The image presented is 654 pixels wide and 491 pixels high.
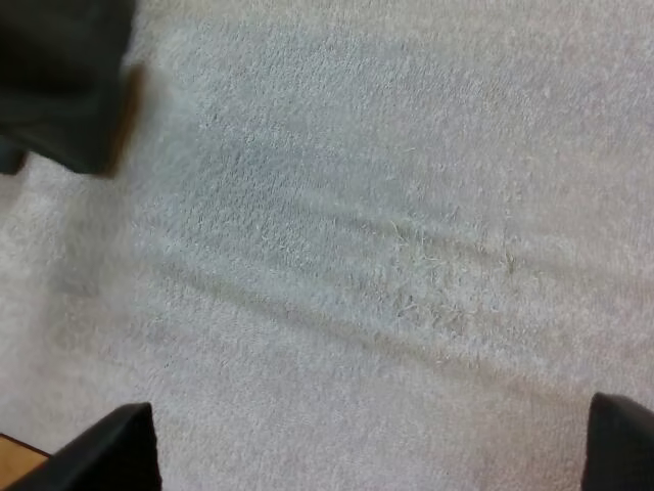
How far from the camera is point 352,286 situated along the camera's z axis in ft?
1.38

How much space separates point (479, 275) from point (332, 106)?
16.9cm

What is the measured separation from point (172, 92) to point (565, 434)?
0.39 metres

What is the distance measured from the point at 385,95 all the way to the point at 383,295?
0.15 metres

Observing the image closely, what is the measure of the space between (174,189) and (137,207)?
0.109 feet

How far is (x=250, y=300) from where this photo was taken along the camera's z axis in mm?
439

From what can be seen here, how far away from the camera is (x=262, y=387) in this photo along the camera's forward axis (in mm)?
420

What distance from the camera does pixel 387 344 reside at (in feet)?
1.32

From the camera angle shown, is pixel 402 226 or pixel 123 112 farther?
pixel 123 112

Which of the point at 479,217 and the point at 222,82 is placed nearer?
the point at 479,217

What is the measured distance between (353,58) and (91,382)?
0.31m

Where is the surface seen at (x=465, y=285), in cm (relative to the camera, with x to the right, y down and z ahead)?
(8.3, 2.0, 39.6)

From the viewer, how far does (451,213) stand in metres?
0.41

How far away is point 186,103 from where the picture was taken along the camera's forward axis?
50.4 centimetres

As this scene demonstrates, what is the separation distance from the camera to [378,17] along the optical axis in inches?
18.56

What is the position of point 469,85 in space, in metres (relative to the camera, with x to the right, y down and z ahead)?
(0.094, -0.118, 0.433)

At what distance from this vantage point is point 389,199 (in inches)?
16.83

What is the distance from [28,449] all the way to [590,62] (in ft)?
1.57

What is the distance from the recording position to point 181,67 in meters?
0.52

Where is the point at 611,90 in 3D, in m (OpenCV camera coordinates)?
(0.178, -0.106, 0.402)
